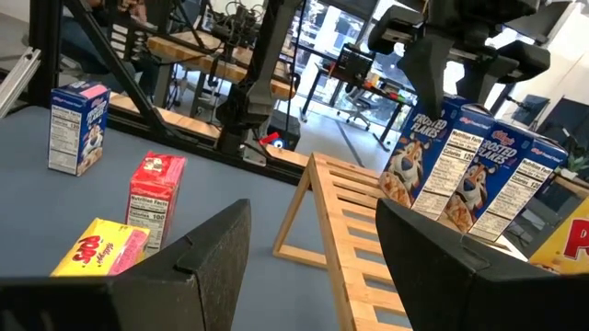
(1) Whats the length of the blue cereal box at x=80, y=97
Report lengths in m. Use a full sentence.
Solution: Tip to tip, the blue cereal box at x=80, y=97 measures about 0.132m.
